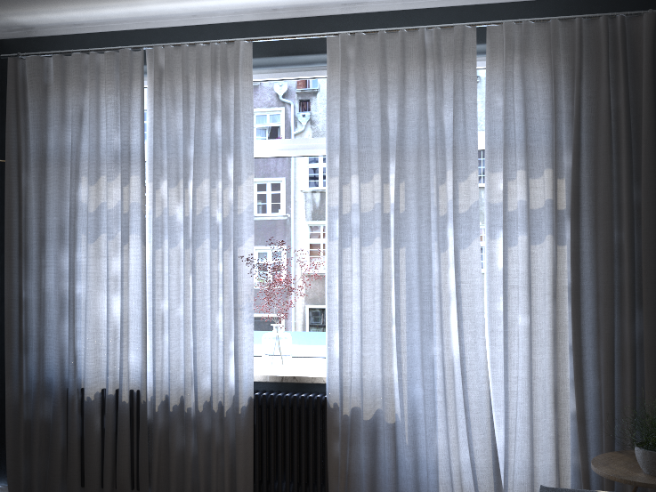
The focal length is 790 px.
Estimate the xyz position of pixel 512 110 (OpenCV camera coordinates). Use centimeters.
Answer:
(98, -72, 414)

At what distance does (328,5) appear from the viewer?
4.61 meters

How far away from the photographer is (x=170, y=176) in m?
4.65

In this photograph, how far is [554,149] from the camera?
13.4 feet

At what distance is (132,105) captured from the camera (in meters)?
4.80

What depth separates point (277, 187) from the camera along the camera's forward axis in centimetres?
493

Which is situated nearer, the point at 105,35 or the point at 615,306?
the point at 615,306

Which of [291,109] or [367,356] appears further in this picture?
[291,109]

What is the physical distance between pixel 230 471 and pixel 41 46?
292cm

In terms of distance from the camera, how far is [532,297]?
13.4 ft

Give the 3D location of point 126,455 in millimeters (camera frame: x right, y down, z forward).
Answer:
(-1183, 1238, 4719)

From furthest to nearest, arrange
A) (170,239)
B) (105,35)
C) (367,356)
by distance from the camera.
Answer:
(105,35) → (170,239) → (367,356)

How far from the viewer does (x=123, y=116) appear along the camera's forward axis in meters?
4.75

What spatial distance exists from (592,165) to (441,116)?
84 centimetres

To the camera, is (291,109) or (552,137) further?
(291,109)

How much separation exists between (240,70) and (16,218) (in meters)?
1.69

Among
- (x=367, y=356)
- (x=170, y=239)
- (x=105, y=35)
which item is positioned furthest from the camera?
(x=105, y=35)

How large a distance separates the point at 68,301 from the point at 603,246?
3.12 m

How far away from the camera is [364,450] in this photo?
4.31m

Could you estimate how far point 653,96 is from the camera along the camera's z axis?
3.95 meters

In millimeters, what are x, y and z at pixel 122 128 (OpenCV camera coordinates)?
(-1216, -697, 4755)

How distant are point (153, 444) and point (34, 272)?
129cm

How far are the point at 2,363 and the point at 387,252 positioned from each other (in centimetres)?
267
